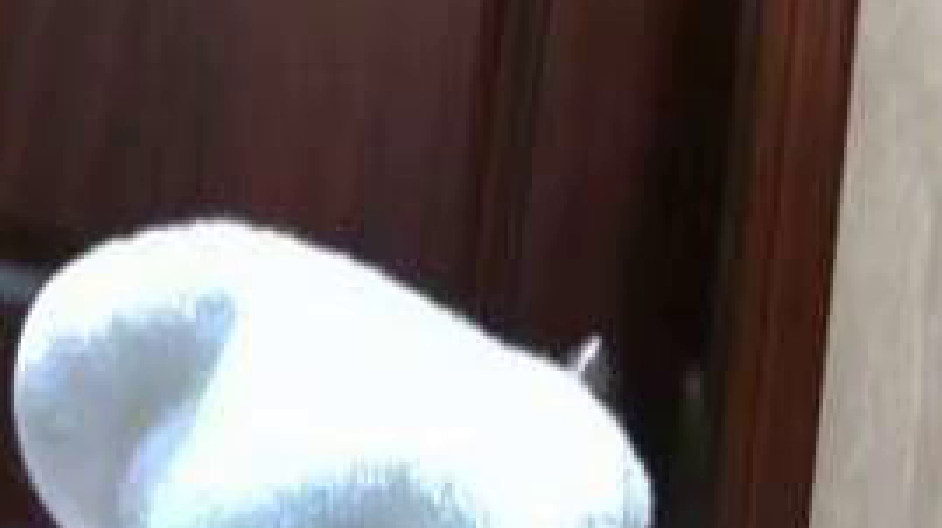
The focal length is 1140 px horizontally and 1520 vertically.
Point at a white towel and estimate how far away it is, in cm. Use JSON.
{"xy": [260, 431], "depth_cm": 19.2}
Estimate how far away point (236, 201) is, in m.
0.790
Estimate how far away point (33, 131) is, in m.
0.779
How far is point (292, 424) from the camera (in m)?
0.190
